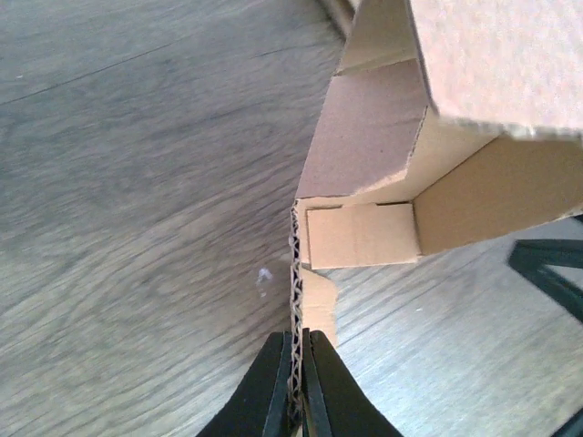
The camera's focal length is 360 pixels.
As far as I can tell, the point at 87,183 is 0.277 m from the camera.
The actual distance between the point at 35,101 and the point at 292,116 is close to 0.210 m.
The point at 248,98 appears at a camera distance of 0.322 m.
